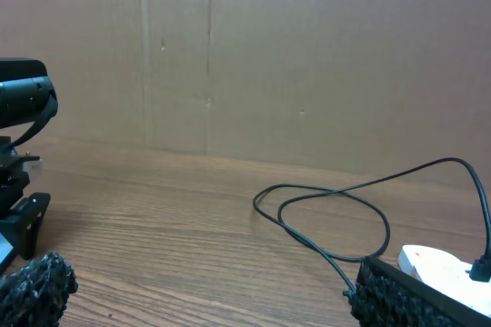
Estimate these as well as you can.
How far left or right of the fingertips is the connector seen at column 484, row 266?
Close to 0.250 meters right.

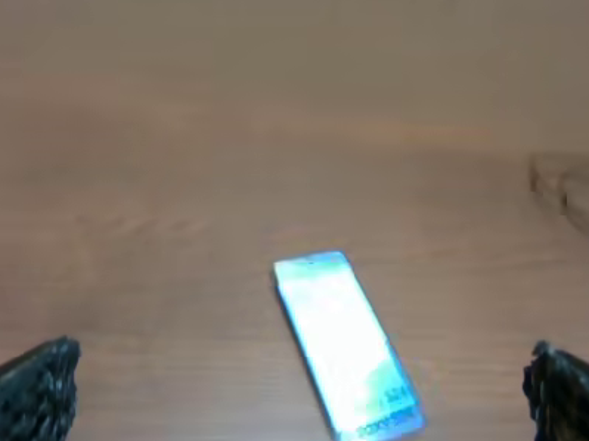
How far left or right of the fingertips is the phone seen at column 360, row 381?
Close to 0.042 meters right.

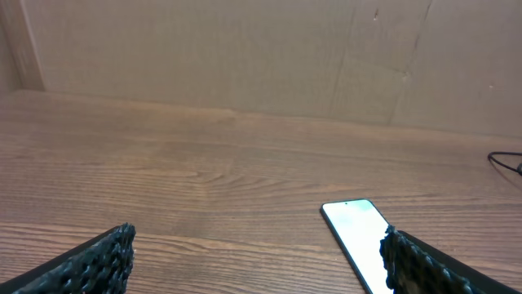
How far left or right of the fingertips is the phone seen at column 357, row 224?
Close to 0.120 meters right.

